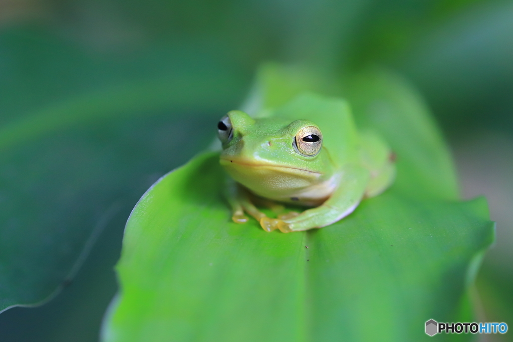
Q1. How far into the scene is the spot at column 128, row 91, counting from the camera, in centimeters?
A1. Approximately 6.3 cm.

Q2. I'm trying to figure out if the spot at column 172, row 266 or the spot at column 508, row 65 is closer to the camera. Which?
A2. The spot at column 172, row 266.

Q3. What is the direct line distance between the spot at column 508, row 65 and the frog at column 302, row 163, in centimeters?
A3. Approximately 4.3 cm.

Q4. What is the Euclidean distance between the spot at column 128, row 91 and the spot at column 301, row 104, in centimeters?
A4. Approximately 2.7 cm.

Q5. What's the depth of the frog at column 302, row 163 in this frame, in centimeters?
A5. Approximately 4.6 cm.

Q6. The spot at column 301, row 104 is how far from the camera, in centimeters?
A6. Approximately 5.5 cm.

